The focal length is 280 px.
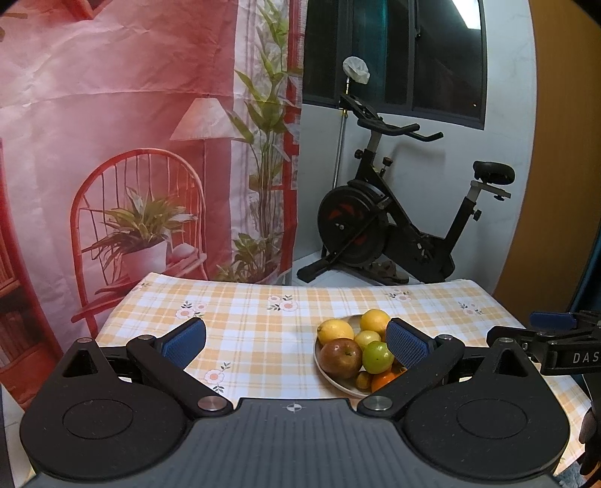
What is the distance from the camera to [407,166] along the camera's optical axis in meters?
1.483

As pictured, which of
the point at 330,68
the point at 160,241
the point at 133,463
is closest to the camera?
the point at 133,463

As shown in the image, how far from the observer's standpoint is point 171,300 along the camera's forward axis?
55.6 cm

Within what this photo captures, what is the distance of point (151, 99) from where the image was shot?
52.3 cm

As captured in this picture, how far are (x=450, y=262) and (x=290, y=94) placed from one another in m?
1.049

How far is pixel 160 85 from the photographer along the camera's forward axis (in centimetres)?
52.7

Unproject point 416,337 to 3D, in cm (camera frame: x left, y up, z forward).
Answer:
(-5.0, -3.4, 10.4)

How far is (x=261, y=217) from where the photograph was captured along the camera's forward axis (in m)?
1.028

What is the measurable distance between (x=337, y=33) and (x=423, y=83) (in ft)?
2.457

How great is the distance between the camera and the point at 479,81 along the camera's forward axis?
1076 mm

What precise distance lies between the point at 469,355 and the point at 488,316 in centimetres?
61.2

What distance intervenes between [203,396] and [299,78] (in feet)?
3.777

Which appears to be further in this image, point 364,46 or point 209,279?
point 364,46

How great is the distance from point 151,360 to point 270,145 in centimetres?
97.4

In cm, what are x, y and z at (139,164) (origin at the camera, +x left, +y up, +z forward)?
(36.3, 21.1, 56.2)

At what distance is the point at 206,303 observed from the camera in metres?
0.560

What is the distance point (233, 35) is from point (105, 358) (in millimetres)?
894

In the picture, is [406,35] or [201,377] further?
[406,35]

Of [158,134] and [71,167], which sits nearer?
[71,167]

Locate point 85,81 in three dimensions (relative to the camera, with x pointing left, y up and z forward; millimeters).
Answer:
(427, 355, 370)

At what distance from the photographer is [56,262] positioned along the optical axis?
0.441m

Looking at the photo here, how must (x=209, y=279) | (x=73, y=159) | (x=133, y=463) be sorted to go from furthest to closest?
1. (x=209, y=279)
2. (x=73, y=159)
3. (x=133, y=463)

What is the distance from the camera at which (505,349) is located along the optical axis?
0.072 m
